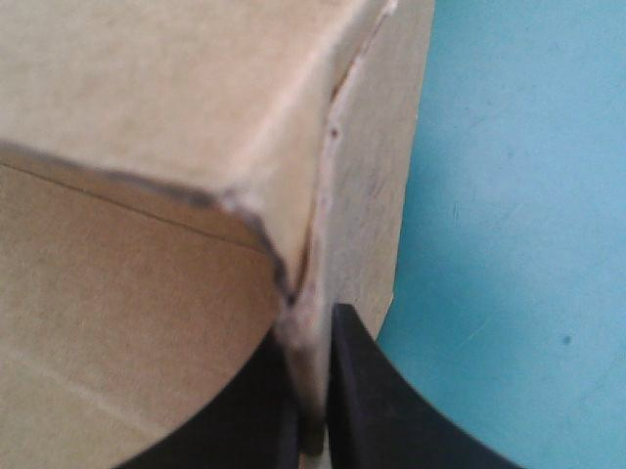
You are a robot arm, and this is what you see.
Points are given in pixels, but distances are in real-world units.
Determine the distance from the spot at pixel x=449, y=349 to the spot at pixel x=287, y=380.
approx. 0.170 m
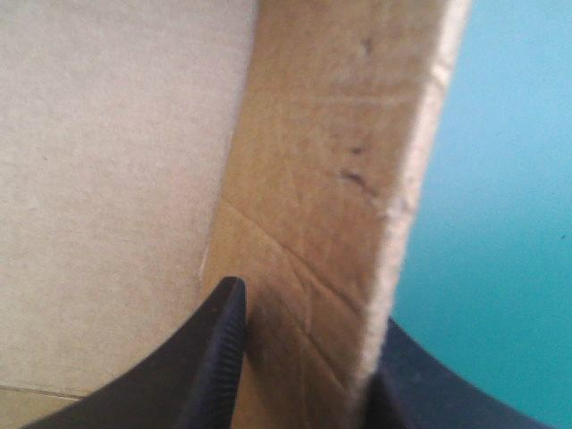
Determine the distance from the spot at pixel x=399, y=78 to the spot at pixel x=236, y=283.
approx. 0.064 m
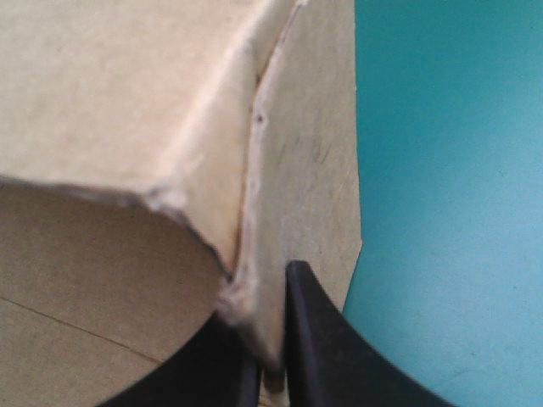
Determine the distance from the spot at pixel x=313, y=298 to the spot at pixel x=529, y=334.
approx. 0.157 m
